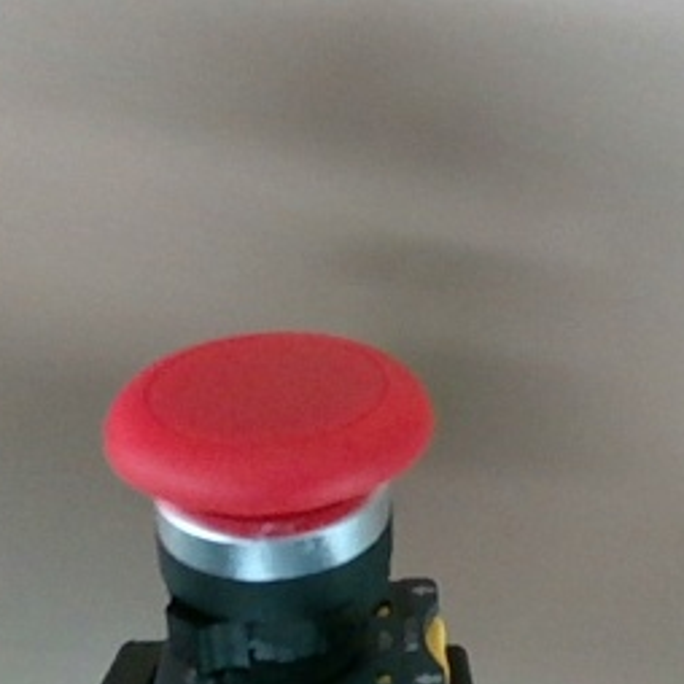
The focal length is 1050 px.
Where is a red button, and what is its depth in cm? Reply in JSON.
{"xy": [259, 429], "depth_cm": 12.4}
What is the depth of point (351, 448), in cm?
12.2
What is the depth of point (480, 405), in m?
0.273
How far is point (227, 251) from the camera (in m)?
0.258
